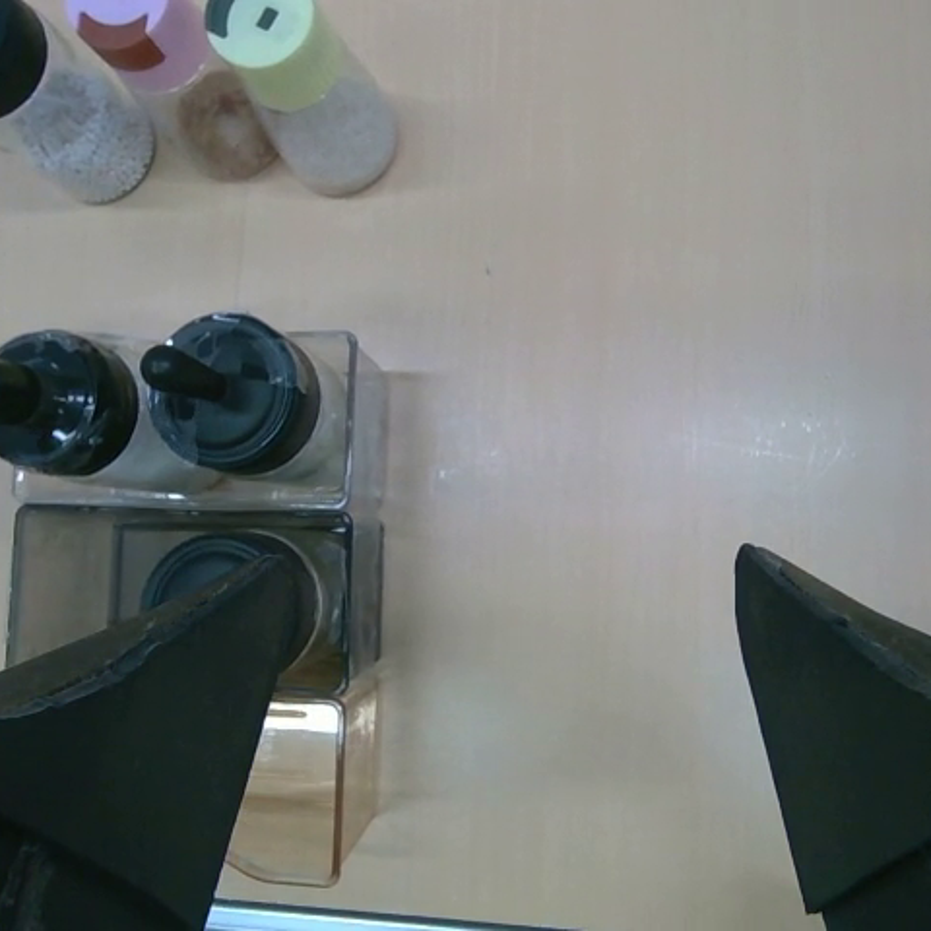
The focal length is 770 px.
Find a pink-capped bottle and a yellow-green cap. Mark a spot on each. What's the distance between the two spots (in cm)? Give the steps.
Pink-capped bottle: pixel (152, 39), depth ≈ 31.9 cm
Yellow-green cap: pixel (282, 43), depth ≈ 30.9 cm
Offset across the image ≈ 5.9 cm
Depth offset = 31.9 - 30.9 = 1.0 cm
Straight-line distance = √(offset across the image² + depth offset²) = √(5.9² + 1.0²) = 6.0 cm
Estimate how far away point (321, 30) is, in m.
0.32
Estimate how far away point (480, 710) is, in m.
0.39
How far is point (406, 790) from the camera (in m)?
0.39
